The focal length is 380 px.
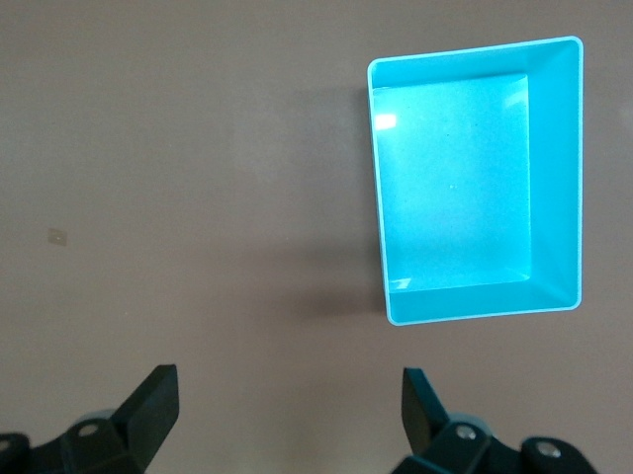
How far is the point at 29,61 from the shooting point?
1.763 feet

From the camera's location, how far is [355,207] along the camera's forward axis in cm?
55.8

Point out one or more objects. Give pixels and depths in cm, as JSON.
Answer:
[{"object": "box", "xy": [554, 178], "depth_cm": 49.5}]

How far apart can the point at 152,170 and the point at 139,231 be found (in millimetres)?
94

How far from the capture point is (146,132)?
1.800 feet

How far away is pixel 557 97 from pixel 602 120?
0.377 ft

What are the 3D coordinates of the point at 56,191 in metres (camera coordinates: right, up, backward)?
(-0.391, 0.071, -0.566)

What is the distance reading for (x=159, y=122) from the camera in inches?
21.49

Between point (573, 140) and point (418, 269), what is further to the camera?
point (418, 269)

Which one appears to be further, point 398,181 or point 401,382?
point 401,382

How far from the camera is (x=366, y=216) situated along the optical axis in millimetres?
560

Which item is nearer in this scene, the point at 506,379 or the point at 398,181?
the point at 398,181

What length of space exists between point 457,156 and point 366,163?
0.426 feet

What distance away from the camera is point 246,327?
0.591m

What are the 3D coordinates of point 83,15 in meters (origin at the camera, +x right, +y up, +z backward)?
(-0.326, 0.310, -0.526)

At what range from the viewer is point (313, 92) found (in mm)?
534

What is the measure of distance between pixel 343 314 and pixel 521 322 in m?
0.271

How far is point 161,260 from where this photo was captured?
1.896ft
